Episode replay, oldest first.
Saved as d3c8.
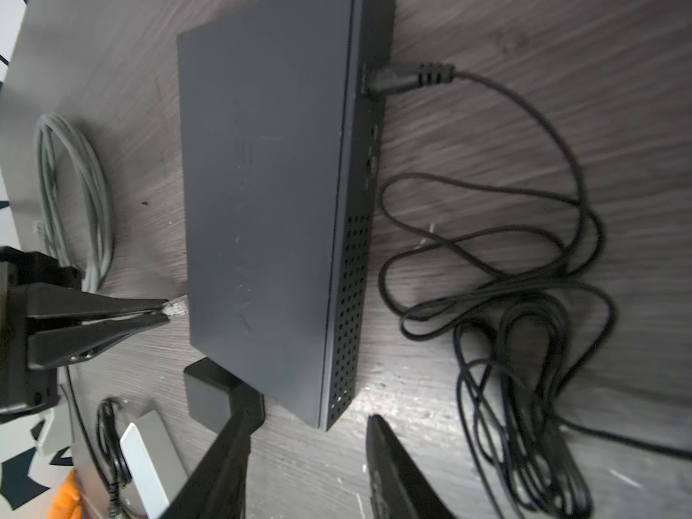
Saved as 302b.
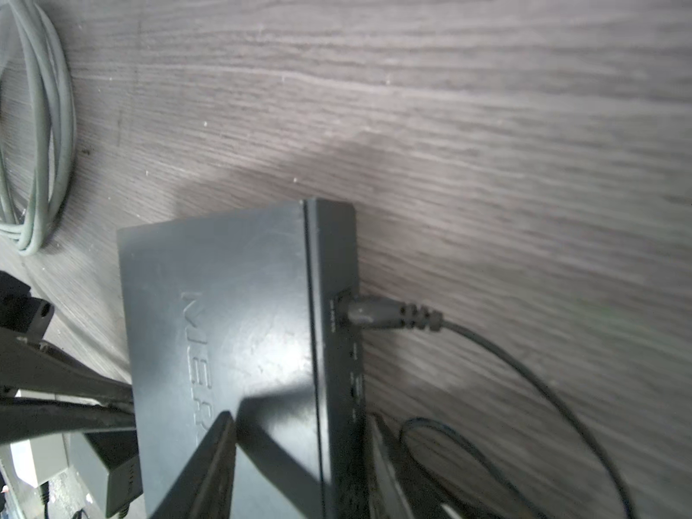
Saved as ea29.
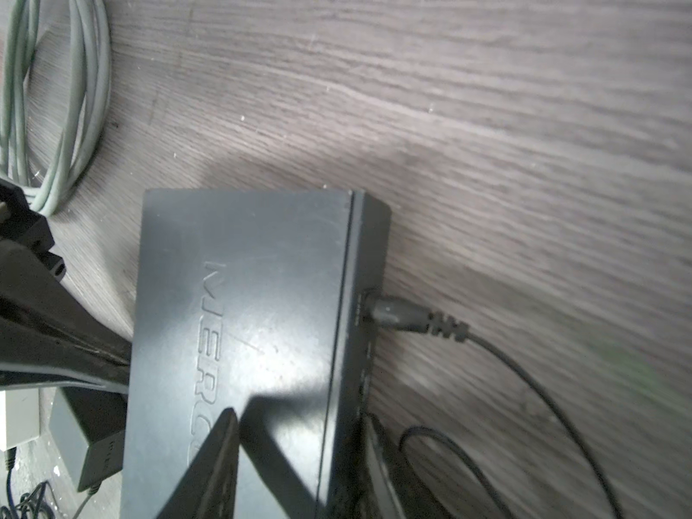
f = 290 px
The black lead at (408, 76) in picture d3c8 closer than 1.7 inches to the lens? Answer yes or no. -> No.
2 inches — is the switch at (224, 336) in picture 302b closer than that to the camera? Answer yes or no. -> No.
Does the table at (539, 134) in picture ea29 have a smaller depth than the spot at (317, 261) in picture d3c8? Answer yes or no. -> Yes.
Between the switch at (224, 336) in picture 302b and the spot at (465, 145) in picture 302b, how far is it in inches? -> 3.4
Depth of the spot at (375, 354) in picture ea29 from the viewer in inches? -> 3.8
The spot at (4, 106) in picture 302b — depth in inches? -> 8.8
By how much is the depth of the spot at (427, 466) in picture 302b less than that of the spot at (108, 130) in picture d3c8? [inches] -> 5.6
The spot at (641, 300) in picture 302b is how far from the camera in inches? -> 2.8
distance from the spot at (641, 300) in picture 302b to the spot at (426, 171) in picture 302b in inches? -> 2.1
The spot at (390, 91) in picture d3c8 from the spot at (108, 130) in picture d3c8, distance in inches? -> 10.6
